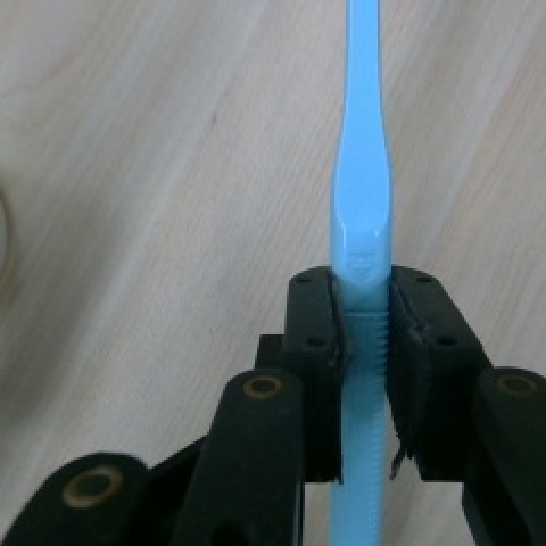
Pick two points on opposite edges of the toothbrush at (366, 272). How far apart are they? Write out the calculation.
Physical size ≈ 1.1 cm
Edge pixels: (334, 272), (391, 273)
Apparent size = √((391 - 334)² + (273 - 272)²) = 57 px
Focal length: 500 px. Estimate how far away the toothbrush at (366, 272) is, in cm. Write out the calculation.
Depth = focal length × physical size / apparent size = 500 × 1.1 / 57 = 9.6 cm
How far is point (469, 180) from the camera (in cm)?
15.5
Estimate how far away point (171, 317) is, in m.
0.156
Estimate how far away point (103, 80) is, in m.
0.161
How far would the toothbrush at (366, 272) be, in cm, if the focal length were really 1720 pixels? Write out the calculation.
Depth = focal length × physical size / apparent size = 1720 × 1.1 / 57 = 33.2 cm
